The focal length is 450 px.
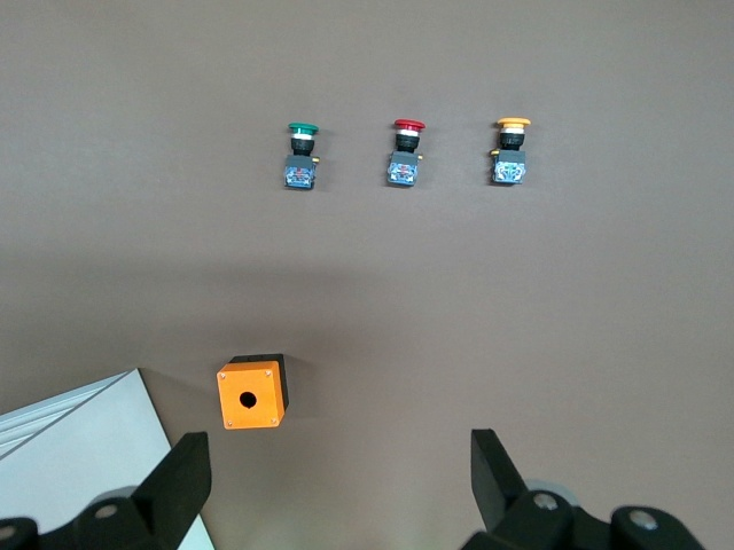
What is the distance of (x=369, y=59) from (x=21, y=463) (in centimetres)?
56.8

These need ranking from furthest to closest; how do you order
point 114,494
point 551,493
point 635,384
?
point 635,384 > point 114,494 > point 551,493

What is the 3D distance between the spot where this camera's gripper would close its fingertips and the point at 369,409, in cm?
48.1

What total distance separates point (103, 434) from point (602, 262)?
657 millimetres

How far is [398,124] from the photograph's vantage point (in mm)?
545

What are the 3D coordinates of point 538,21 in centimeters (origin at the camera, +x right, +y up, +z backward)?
(20.5, 31.2, -53.5)

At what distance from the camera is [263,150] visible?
576mm

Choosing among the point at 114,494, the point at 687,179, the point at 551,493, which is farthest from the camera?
the point at 687,179

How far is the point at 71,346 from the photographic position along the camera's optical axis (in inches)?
24.81

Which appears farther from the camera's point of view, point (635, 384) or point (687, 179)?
point (635, 384)

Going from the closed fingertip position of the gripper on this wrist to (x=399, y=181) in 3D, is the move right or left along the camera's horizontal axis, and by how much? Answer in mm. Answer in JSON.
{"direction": "right", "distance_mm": 48}

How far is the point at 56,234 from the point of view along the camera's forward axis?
60.5 cm

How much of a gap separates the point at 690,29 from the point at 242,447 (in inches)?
31.49

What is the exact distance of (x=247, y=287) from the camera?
1.990ft

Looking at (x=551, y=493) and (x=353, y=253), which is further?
(x=353, y=253)

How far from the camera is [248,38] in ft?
1.816

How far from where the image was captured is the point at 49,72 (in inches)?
22.45

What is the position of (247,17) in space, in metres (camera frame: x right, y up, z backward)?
(-0.153, 0.324, -0.549)

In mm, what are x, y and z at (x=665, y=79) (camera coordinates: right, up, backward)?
(363, 242, -540)

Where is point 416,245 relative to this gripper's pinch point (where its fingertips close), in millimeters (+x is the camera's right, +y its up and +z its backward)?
(73, 101, -424)

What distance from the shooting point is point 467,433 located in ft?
2.059

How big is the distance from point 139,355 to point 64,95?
0.361 m

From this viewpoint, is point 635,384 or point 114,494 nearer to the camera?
point 114,494

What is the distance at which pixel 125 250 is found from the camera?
0.605 meters

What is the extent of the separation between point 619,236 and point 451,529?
0.481 m

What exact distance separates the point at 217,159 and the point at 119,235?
0.173 m

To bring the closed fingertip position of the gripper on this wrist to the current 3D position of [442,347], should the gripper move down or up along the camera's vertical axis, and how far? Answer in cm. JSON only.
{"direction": "down", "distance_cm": 3.8}
